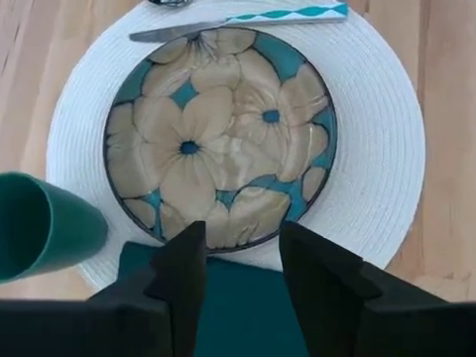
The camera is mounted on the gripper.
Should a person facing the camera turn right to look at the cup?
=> Yes.
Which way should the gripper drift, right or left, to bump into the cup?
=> Left.
